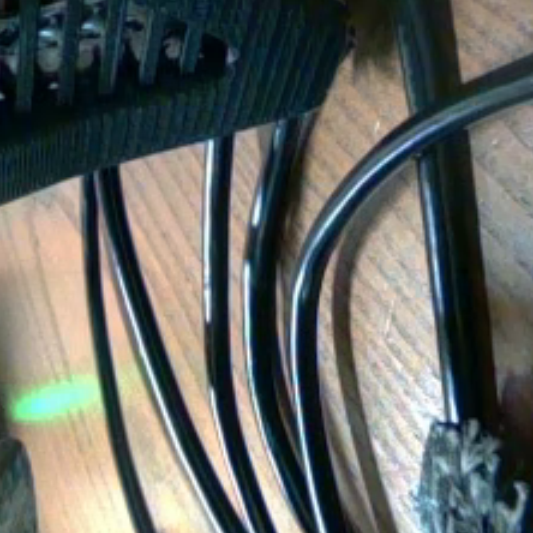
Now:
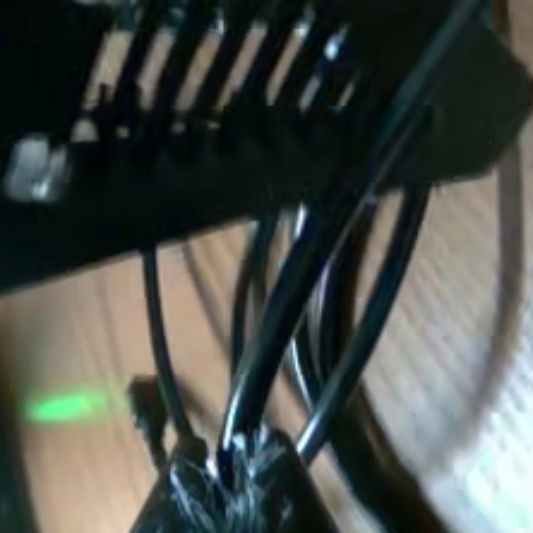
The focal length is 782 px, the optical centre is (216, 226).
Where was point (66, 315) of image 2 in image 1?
[20, 319]
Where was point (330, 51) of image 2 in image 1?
moved
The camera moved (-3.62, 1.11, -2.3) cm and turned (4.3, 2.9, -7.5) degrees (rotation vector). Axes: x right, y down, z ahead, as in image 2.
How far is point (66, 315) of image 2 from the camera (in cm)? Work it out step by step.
Match in image 1: (20, 319)
Lens distortion: small
Without the rotation = (20, 319) rotated by (-4.3, -2.9, 7.5) degrees = (-40, 351)
Disparity in x = -40 − 66 = -106 px
Pixels from centre = -40 − 216 = -256 px
Depth = (focal length × move right − pixels from centre × move ahead) ÷ disparity = (782 × (-3.62) − (-256) × (-2.3)) ÷ (-106) = (-2830.84 − 588.8) ÷ (-106) = -3419.64 ÷ (-106) = 32.3 cm
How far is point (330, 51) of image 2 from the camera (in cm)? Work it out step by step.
Match in image 1: it moved, so can't triangulate
Depth by eye ≈ 8.6 cm
